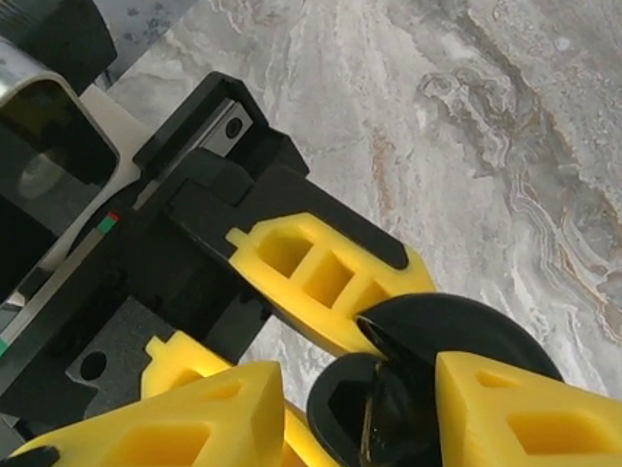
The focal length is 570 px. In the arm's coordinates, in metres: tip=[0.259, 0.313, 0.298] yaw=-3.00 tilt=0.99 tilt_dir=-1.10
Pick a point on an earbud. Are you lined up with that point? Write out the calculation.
Earbud: pixel (396, 443)
Spot straight below the gripper: (383, 387)
Gap right in the picture ~ 0.002 m
Gap up in the picture ~ -0.009 m
Picture right, in the arm's axes = (cos(yaw), sin(yaw)) = (cos(-3.00), sin(-3.00)) = (-0.990, -0.141)
Picture up, in the arm's axes = (-sin(yaw), cos(yaw)) = (0.141, -0.990)
Move = gap right * picture right + gap up * picture up = 0.002 * (-0.990, -0.141) + (-0.009) * (0.141, -0.990) = (-0.003, 0.009) m
Target = tip + move = (0.259, 0.313) + (-0.003, 0.009) = (0.256, 0.322) m
Length of the move = sqrt((-0.003)**2 + 0.009**2) = 0.009 m
Lined up (within 0.02 m)? 0.009 < 0.02, so yes
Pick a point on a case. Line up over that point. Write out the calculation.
Case: pixel (466, 329)
Spot straight below the gripper: (383, 387)
Gap right in the picture ~ 0.016 m
Gap up in the picture ~ 0.008 m
Picture right, in the arm's axes = (cos(yaw), sin(yaw)) = (cos(-3.00), sin(-3.00)) = (-0.990, -0.141)
Picture up, in the arm's axes = (-sin(yaw), cos(yaw)) = (0.141, -0.990)
Move = gap right * picture right + gap up * picture up = 0.016 * (-0.990, -0.141) + 0.008 * (0.141, -0.990) = (-0.015, -0.010) m
Target = tip + move = (0.259, 0.313) + (-0.015, -0.010) = (0.244, 0.303) m
Length of the move = sqrt((-0.015)**2 + (-0.010)**2) = 0.018 m
Lined up to begin with (within 0.02 m)? 0.018 < 0.02, so yes
